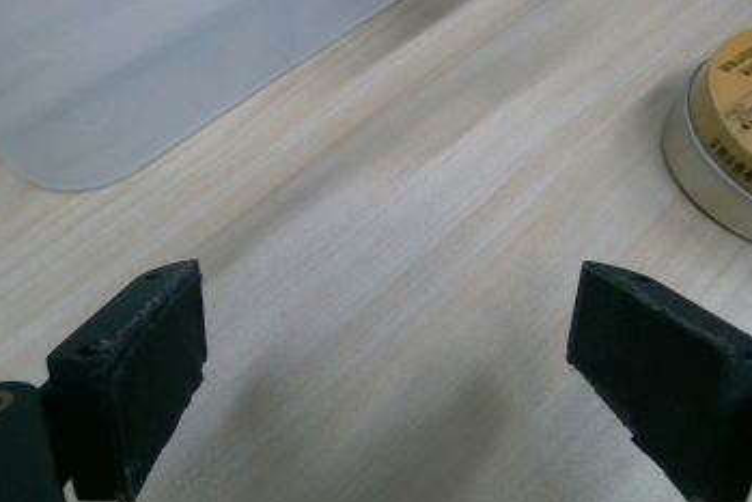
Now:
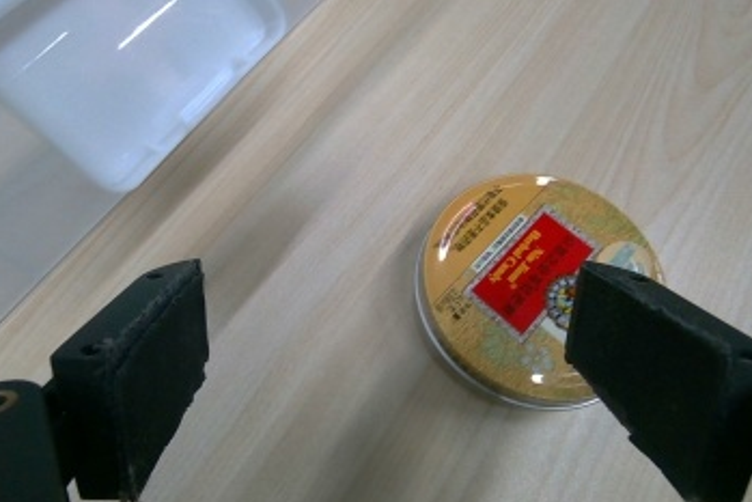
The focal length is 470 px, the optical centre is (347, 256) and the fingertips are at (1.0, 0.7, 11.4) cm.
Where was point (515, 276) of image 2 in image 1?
out of view
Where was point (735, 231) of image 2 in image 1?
out of view
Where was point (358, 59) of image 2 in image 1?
out of view
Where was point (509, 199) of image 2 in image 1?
out of view
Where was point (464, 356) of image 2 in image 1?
out of view
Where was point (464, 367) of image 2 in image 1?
[750, 174]
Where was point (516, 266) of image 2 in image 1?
out of view
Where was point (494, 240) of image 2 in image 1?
out of view
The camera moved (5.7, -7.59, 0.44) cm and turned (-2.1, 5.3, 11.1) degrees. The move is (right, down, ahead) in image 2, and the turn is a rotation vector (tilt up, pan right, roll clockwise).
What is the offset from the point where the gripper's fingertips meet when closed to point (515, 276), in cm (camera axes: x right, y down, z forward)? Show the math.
Match in image 1: out of view, so can't triangulate
Estimated depth ≈ 13.4 cm
Right of the camera = (x - centre x) × depth / focal length = (515 - 347) × 13.4 / 470 = 4.8 cm
Down from the camera = (y - centre y) × depth / focal length = (276 - 256) × 13.4 / 470 = 0.6 cm
From the fingertips = (right, down, depth) - fingertips = (4.8, 0.6, 13.4) - (1.0, 0.7, 11.4) = (3.8, -0.1, 2.0) cm
Between the fingers? no
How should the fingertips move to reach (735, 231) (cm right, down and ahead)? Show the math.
Match in image 1: out of view, so can't triangulate
Estimated depth ≈ 16.8 cm
Right of the camera ≈ 14.1 cm
Down from the camera ≈ -0.9 cm
From the fingertips = (right, down, depth) - fingertips = (14.1, -0.9, 16.8) - (1.0, 0.7, 11.4) = (13.1, -1.6, 5.4) cm
Between the fingers? no
